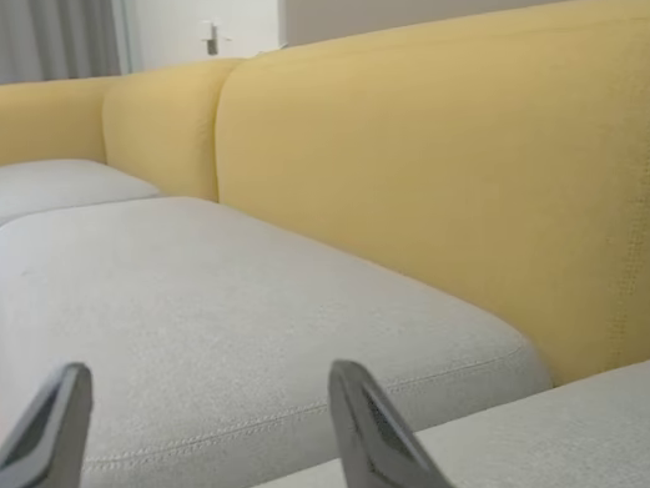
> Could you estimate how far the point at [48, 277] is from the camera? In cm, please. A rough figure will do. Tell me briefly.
The z-distance from the camera to the point at [48, 277] is 85 cm.
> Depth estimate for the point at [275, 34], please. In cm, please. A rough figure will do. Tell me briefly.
The point at [275, 34] has a depth from the camera of 186 cm.
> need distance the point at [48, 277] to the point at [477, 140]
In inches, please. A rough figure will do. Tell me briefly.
The estimated distance from the point at [477, 140] to the point at [48, 277] is 24 in.
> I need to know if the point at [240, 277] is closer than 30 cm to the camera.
No
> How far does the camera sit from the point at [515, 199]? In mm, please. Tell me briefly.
From where the picture was taken, the point at [515, 199] is about 775 mm away.
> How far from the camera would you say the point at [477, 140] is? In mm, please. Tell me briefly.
The distance from the camera to the point at [477, 140] is 822 mm.
